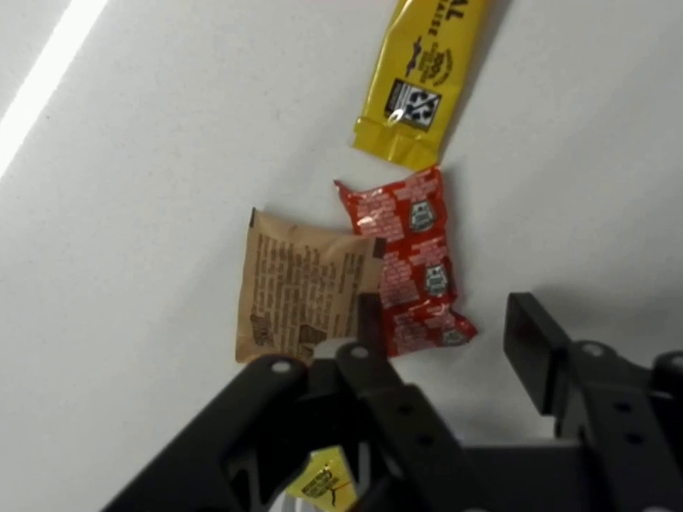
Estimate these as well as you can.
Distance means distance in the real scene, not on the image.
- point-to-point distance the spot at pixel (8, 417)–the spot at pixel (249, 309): 127 millimeters.
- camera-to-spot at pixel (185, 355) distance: 207 millimeters.
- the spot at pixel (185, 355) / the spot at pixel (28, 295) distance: 66 millimeters.
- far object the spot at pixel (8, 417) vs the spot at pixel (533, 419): The spot at pixel (8, 417).
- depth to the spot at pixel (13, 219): 199 millimeters.
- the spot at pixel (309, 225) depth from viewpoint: 184 millimeters.
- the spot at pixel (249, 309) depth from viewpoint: 190 millimeters.
